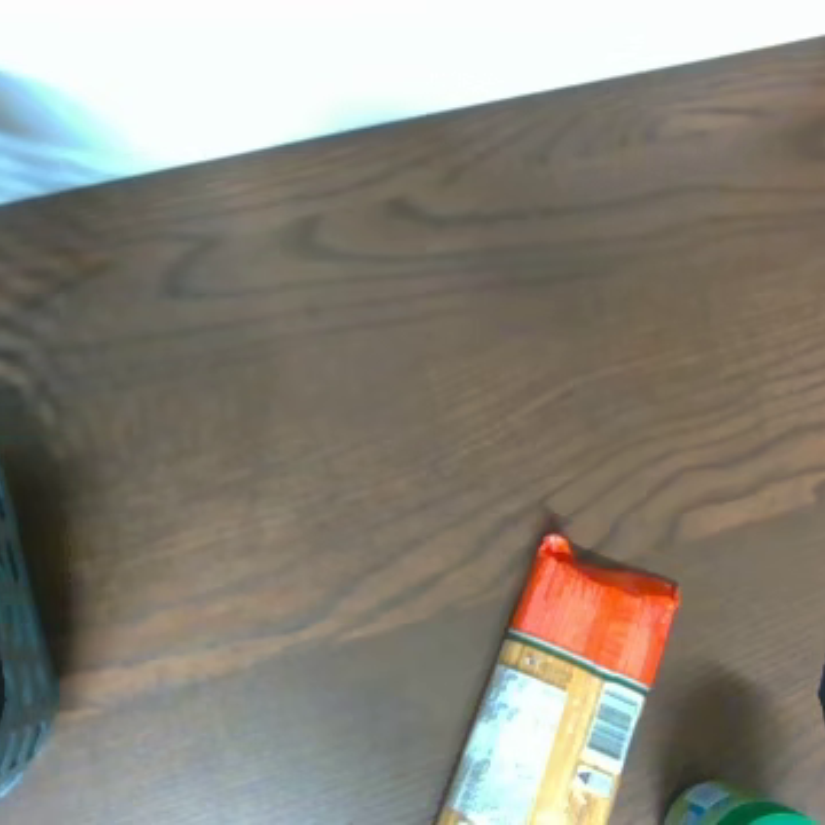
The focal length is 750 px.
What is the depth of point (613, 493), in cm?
47.9
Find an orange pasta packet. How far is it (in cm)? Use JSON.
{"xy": [541, 766], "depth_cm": 40.3}
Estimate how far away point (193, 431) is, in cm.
48.2
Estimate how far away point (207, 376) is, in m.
0.493
